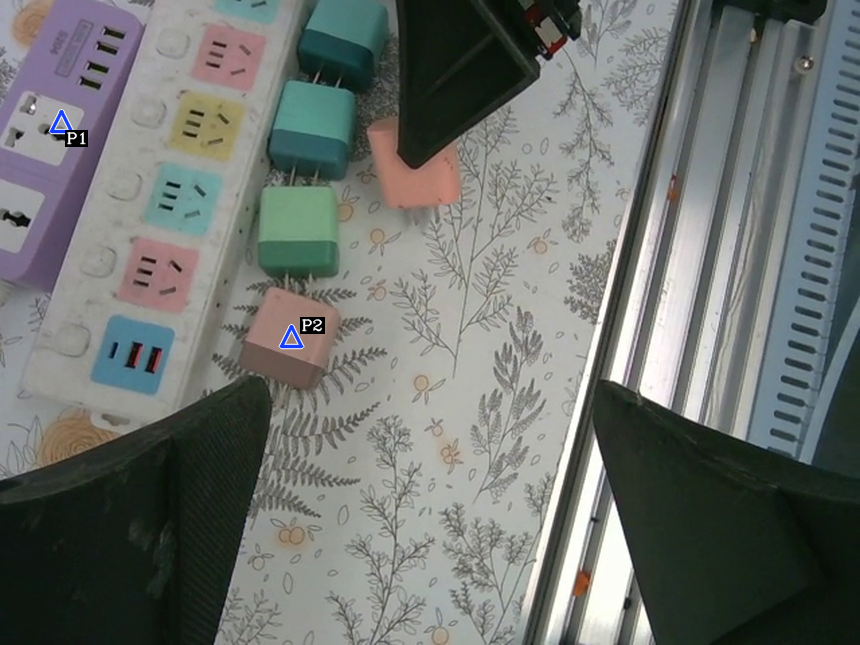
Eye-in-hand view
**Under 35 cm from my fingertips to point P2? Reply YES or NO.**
YES

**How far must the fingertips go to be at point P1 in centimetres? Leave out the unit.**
26.2

